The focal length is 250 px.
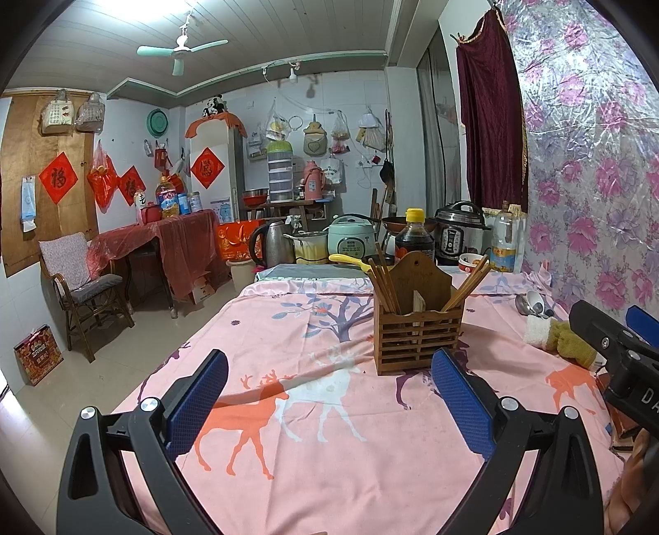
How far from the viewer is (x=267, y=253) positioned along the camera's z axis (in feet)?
3.778

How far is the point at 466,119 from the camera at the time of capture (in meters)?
0.982

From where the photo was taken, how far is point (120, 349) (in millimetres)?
1285

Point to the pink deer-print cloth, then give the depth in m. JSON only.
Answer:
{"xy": [330, 432], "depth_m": 0.300}

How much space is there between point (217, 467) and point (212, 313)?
69.38 inches

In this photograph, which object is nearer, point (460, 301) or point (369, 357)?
point (460, 301)

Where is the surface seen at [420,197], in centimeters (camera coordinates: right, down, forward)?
(87.1, -80.5, 226.3)

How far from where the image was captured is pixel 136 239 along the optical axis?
1346mm

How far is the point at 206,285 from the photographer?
2065 millimetres

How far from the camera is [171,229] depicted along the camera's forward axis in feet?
4.882

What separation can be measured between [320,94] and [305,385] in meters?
2.776

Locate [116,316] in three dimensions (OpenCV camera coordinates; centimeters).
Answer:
(-181.3, 30.8, 155.3)

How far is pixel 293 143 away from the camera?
237.1 centimetres

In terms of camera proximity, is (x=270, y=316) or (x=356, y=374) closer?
(x=356, y=374)

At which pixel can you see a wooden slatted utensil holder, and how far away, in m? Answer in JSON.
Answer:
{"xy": [418, 329], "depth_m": 0.383}

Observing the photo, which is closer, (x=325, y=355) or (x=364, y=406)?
(x=364, y=406)

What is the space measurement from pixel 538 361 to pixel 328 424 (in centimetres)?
41.1

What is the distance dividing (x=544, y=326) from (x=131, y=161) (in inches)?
126.68

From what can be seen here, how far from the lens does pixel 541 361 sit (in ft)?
1.138
